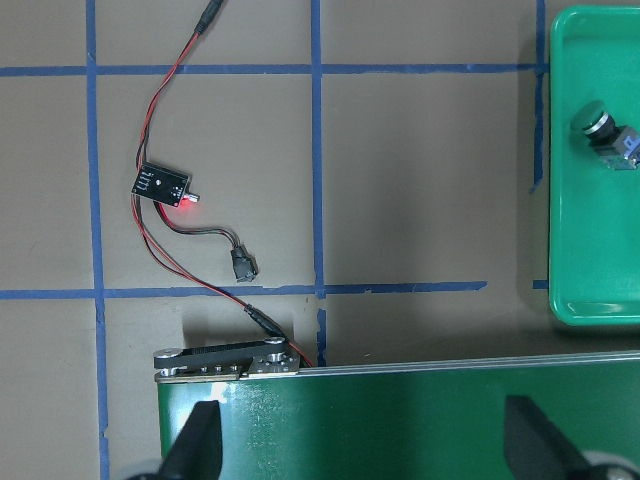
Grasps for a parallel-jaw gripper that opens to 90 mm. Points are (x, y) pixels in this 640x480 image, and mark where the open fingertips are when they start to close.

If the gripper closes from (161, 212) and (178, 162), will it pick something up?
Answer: Yes

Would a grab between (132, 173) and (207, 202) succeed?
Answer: Yes

